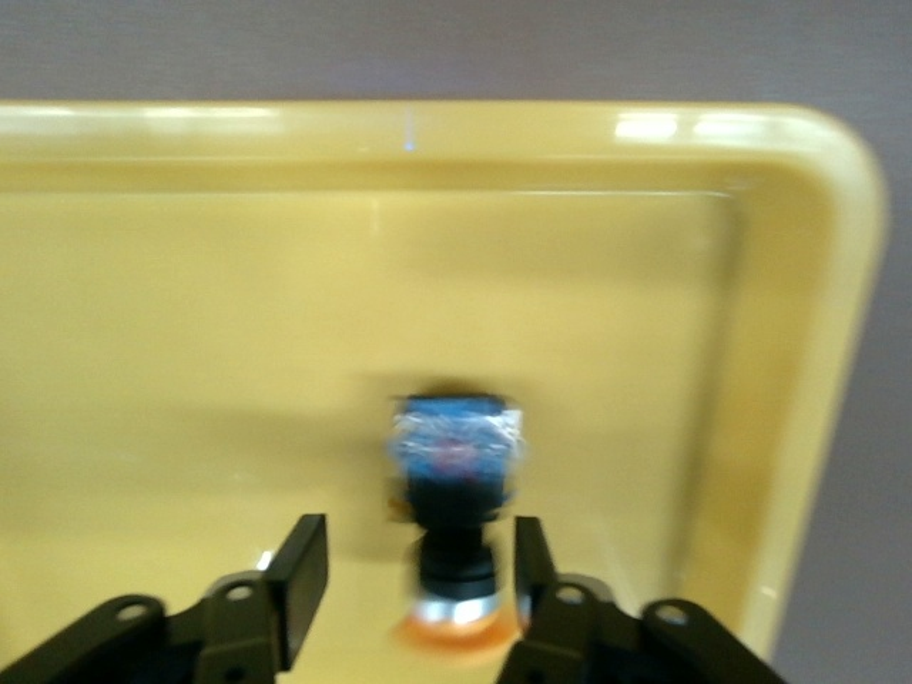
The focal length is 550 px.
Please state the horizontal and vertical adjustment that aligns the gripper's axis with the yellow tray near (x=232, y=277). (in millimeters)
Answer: left: 62 mm and up: 79 mm
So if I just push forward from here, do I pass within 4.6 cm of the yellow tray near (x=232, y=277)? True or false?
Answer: false
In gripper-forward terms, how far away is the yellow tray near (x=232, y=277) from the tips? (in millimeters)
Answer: 23 mm
